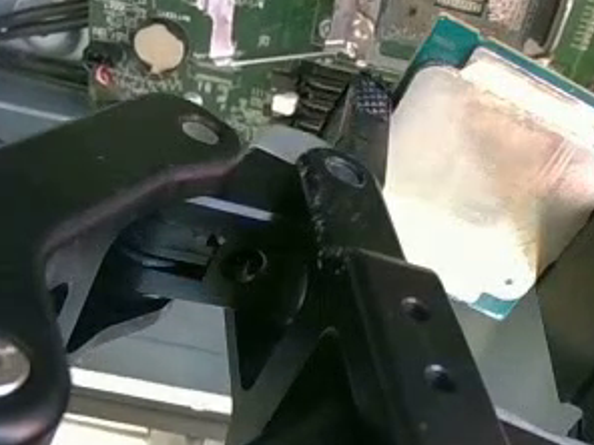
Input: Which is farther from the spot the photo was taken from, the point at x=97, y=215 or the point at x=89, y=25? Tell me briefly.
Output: The point at x=89, y=25, I'd say.
